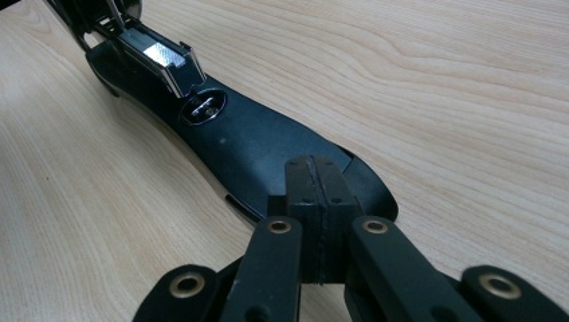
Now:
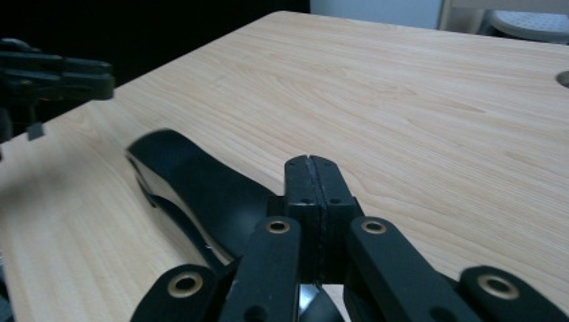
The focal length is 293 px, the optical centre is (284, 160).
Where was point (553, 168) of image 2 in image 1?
out of view
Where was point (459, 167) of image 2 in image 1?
[538, 13]
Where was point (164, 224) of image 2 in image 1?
[127, 113]
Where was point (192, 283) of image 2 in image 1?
on the gripper
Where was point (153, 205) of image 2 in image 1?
[115, 95]
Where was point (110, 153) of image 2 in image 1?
[62, 43]
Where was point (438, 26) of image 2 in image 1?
out of view
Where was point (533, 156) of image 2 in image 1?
out of view
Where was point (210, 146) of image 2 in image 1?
[186, 24]
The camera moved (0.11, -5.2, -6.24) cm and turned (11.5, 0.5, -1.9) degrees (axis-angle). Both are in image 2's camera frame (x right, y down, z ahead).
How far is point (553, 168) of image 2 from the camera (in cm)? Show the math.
Match in image 1: out of view, so can't triangulate
Estimated depth ≈ 23.5 cm
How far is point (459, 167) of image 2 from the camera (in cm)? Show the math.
Match in image 1: (538, 13)
Lens distortion: small
Corrected for the turn = (538, 13) rotated by (-11.5, -0.5, 1.9) degrees = (519, 89)
Disparity in y = 89 − 167 = -78 px
Pixels from centre = 89 − 160 = -71 px
Depth = (focal length × move down − pixels from centre × move ahead) / disparity = (293 × (-5.2) − (-71) × (-6.24)) / (-78) = (-1523.6 − 443.04) / (-78) = -1966.64 / (-78) = 25.2 cm
